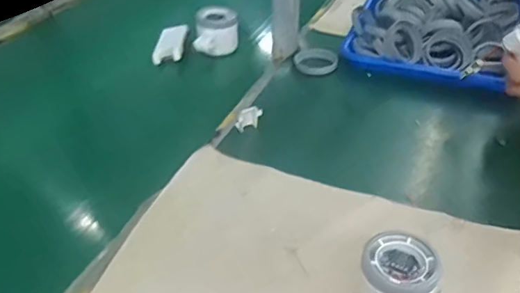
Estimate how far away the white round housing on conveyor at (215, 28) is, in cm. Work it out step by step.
Opposite edges: (215, 5), (215, 57)
Real size ≈ 7.5 cm
Size in the image = 57 − 5 = 52 px
Focal length ≈ 500 px
Depth = focal length × real size / size in the image = 500 × 7.5 / 52 = 72.1 cm
